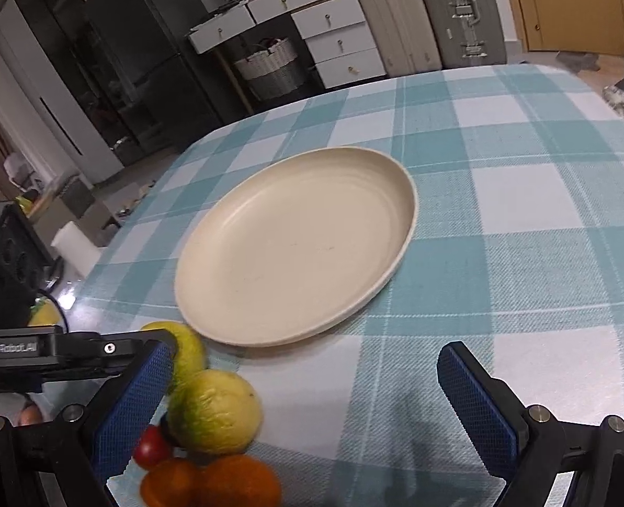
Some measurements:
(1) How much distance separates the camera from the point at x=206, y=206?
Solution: 15.2 in.
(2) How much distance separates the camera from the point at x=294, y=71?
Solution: 78.3 in.
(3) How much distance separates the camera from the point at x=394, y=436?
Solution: 5.5 in.
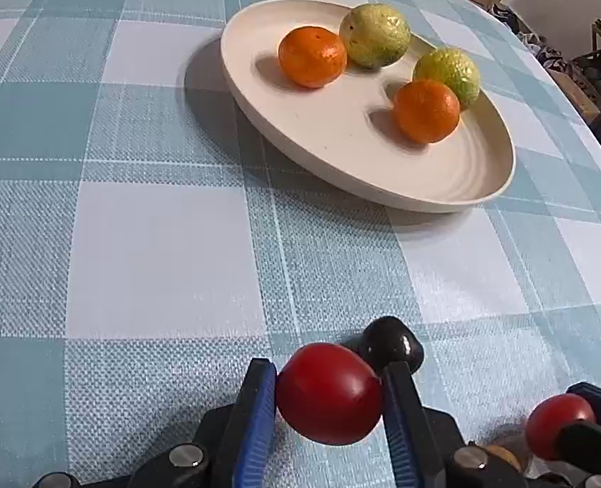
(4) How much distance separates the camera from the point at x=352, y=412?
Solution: 4.5 in.
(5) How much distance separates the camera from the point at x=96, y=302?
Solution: 6.0 in.
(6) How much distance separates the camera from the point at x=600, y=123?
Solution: 60.3 in.
